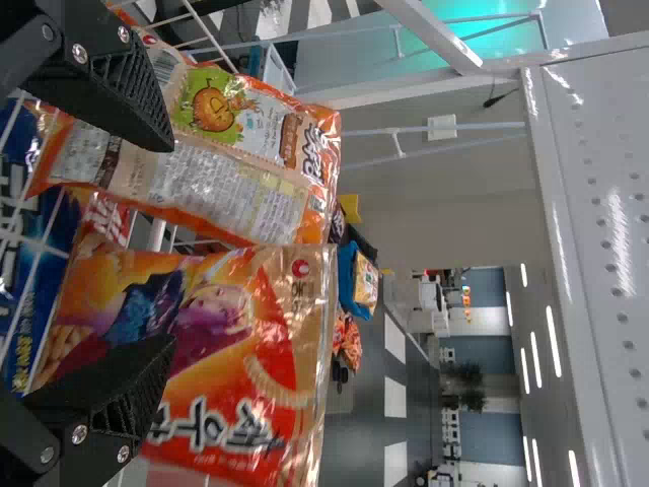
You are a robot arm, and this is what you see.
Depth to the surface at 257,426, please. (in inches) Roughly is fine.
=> 9 in
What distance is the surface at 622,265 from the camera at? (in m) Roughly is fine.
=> 0.24 m
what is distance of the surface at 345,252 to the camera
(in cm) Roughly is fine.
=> 149 cm
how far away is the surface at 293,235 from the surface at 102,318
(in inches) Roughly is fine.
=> 6 in
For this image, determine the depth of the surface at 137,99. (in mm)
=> 134 mm
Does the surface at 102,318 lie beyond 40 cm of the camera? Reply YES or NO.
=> NO
